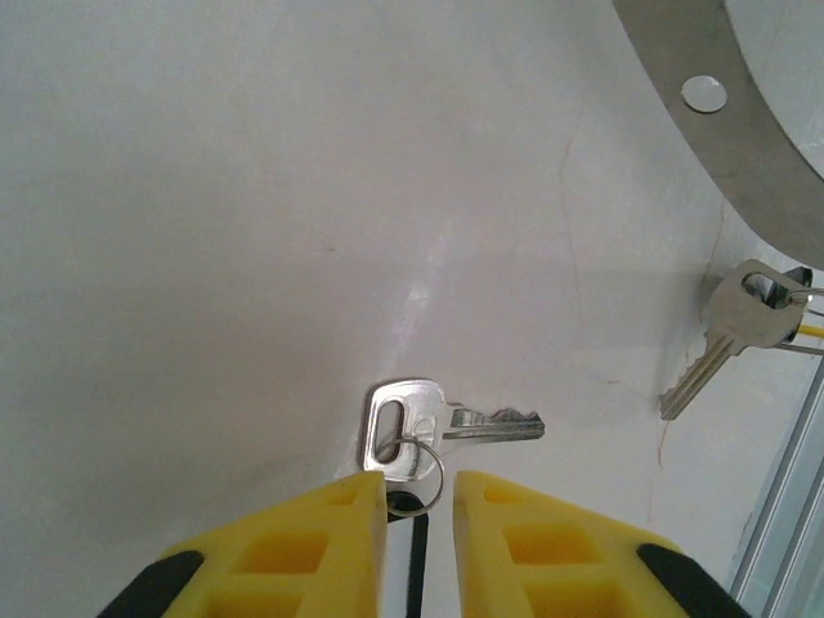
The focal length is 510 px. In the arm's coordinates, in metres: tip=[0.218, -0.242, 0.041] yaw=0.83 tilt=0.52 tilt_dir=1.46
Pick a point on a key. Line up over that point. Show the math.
Key: at (744, 322)
Going straight down, the gripper lands at: (371, 443)
Offset right in the picture ~ 0.113 m
Offset up in the picture ~ 0.020 m
Picture right, in the arm's axes = (cos(yaw), sin(yaw)) = (cos(0.83), sin(0.83)) = (0.675, 0.738)
Picture up, in the arm's axes = (-sin(yaw), cos(yaw)) = (-0.738, 0.675)
Move = offset right * picture right + offset up * picture up = 0.113 * (0.675, 0.738) + 0.020 * (-0.738, 0.675) = (0.062, 0.097) m
Target = tip + move = (0.218, -0.242) + (0.062, 0.097) = (0.280, -0.145) m
Distance to move = sqrt(0.062**2 + 0.097**2) = 0.115 m
Lined up before moving (within 0.02 m)? 0.115 >= 0.02, so no
